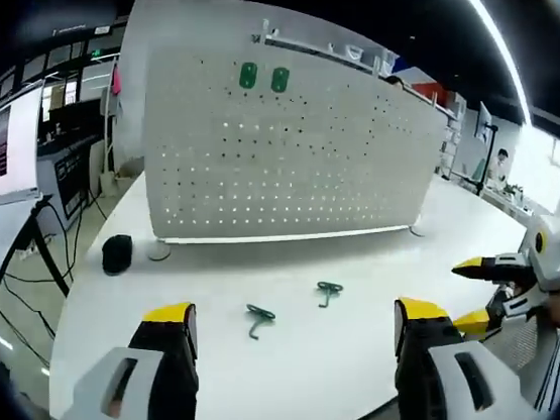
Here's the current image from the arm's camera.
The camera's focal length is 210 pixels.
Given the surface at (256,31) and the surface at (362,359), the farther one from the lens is the surface at (256,31).
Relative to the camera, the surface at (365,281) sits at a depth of 36.6 cm.
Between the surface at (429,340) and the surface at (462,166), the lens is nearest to the surface at (429,340).
